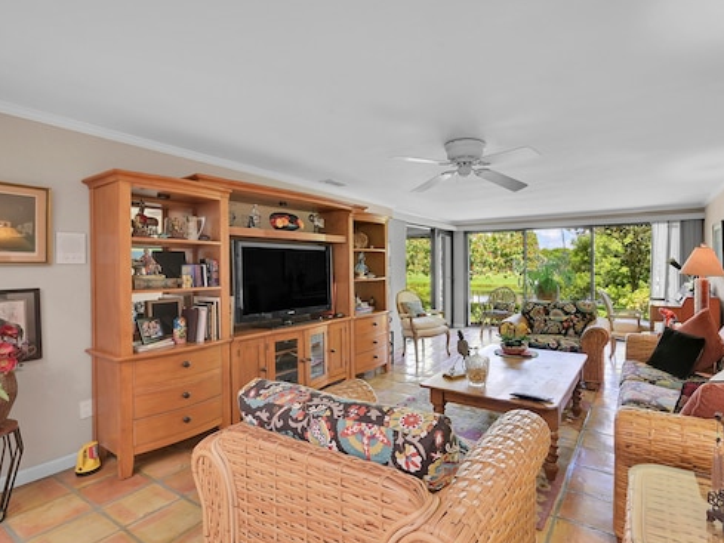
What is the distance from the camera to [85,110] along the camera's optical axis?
2575mm

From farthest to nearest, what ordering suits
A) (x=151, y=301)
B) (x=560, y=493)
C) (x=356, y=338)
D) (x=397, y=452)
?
(x=356, y=338), (x=151, y=301), (x=560, y=493), (x=397, y=452)

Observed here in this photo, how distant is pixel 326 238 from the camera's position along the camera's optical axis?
4.11 metres

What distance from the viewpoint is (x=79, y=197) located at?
2.81 meters

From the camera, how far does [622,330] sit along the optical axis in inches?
223

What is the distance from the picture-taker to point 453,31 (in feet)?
5.30

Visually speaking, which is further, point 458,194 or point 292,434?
point 458,194

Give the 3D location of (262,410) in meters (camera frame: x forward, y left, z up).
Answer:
(1.49, 0.36, -0.52)

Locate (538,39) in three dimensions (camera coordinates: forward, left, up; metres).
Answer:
(1.64, -0.75, 0.98)

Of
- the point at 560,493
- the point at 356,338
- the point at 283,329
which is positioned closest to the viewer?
the point at 560,493

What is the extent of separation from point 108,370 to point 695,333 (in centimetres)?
421

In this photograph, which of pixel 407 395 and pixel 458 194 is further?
pixel 458 194

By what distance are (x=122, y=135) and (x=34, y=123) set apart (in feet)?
1.55

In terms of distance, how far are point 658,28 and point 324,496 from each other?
215cm

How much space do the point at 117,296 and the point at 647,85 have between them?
3311mm

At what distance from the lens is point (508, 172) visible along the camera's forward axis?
12.4 feet

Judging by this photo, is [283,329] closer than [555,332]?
Yes

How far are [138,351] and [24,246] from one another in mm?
884

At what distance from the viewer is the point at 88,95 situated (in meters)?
2.37

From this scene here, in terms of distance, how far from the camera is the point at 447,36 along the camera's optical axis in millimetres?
1648

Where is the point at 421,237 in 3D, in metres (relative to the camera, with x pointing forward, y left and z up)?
(7.63, -1.18, 0.65)

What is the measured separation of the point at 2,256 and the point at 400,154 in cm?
270

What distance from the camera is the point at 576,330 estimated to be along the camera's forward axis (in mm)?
4500
